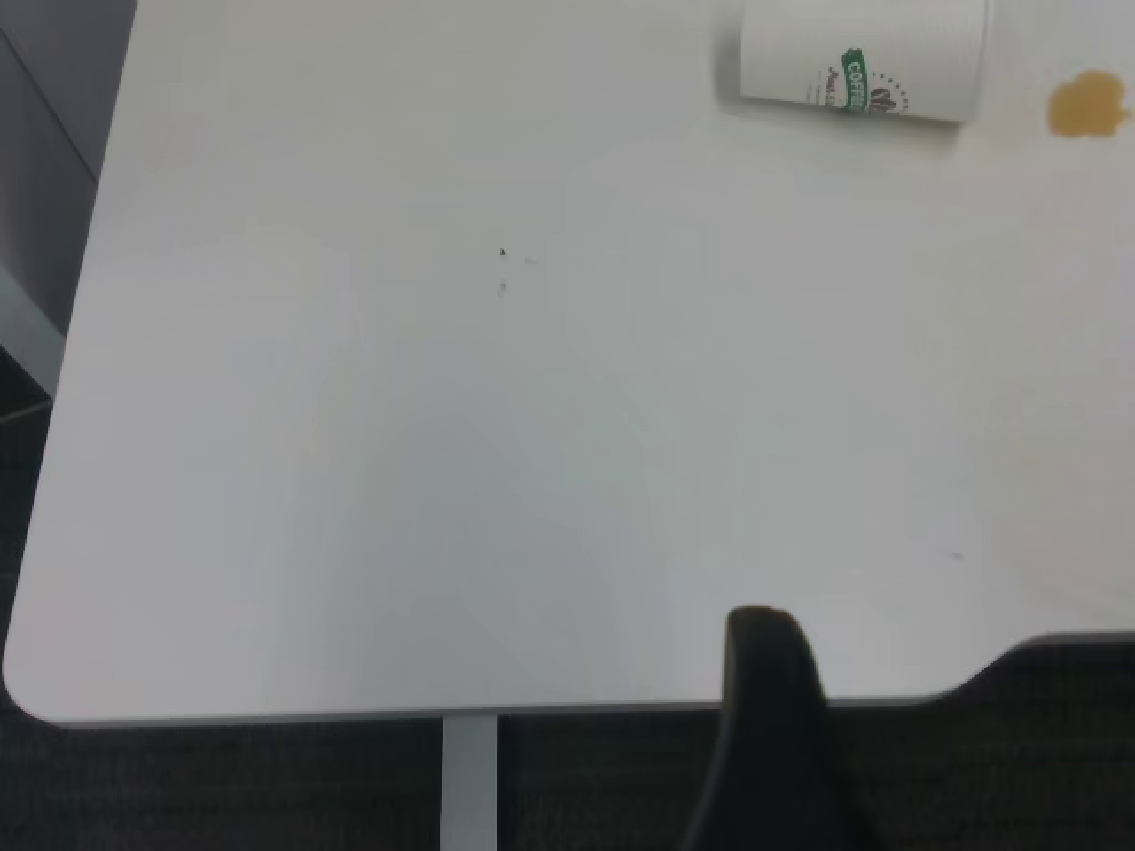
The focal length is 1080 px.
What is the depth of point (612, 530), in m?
0.499
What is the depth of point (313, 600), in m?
0.489
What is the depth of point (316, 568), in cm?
49.5
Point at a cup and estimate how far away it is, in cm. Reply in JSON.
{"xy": [864, 59], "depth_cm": 55.2}
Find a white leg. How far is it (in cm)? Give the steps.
Pixel: (469, 780)
Opposite edges: (442, 782), (497, 782)
Span in pixels = 497 - 442 = 55 px
Real span ~ 6.9 cm
Depth = focal length * real span / span in pixels = 1080 * 6.9 / 55 = 135.5 cm
